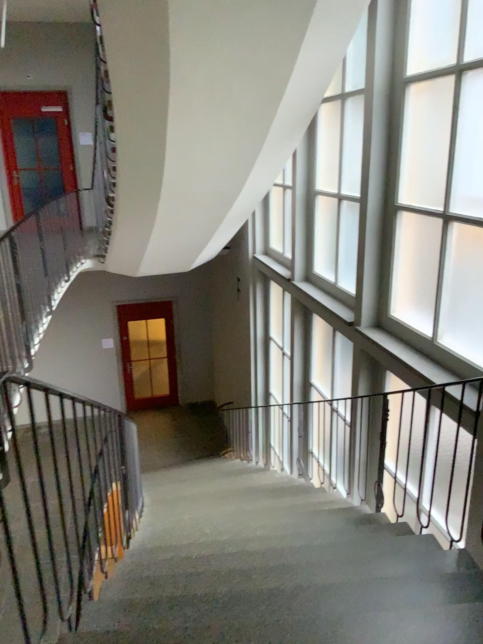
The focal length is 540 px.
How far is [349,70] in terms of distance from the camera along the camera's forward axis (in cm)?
376

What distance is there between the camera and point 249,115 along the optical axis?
12.5 ft

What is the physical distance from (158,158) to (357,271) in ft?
5.89

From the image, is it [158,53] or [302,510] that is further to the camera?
[302,510]

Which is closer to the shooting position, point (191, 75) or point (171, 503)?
point (191, 75)

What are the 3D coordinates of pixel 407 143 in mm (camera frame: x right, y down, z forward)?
(1198, -1230, 3840)

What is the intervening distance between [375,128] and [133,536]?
126 inches

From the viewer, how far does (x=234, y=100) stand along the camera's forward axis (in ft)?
11.8

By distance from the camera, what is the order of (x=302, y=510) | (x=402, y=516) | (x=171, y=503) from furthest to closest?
(x=171, y=503) > (x=302, y=510) > (x=402, y=516)

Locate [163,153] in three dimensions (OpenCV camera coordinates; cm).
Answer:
(-60, -125, 414)

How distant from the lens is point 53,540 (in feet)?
6.33

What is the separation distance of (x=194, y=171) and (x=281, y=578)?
3313mm

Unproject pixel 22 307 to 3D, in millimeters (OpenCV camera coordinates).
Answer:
(-1536, -57, 3775)

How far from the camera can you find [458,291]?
322 centimetres

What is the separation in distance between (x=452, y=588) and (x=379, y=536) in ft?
3.10

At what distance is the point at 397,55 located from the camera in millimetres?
3689

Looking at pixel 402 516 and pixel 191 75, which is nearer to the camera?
pixel 402 516

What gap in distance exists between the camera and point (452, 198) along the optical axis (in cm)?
316

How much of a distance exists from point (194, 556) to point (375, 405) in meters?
1.63

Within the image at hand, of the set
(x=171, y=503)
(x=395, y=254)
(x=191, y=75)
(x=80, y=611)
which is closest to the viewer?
(x=80, y=611)

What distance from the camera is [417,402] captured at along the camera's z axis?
2.85 meters

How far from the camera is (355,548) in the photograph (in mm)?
2648

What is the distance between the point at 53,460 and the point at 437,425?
1777mm
